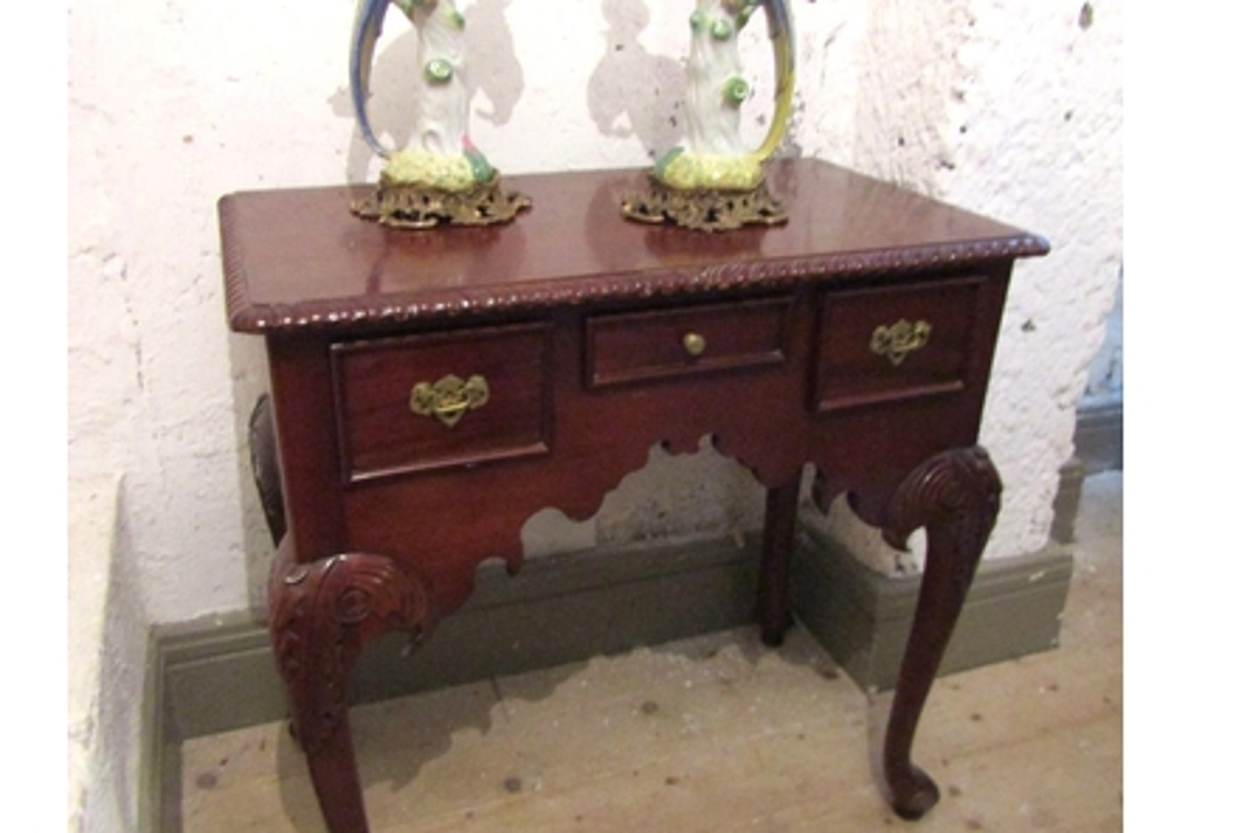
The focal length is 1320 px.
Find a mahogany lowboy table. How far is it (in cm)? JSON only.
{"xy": [586, 403], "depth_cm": 122.5}
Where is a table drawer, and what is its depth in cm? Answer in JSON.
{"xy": [443, 401], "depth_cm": 116.3}
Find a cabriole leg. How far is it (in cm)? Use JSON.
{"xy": [322, 724], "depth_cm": 124.6}
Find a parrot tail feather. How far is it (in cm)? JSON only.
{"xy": [781, 68], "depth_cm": 134.9}
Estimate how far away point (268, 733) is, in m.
1.68
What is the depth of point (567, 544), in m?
1.79
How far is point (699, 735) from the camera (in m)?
1.72
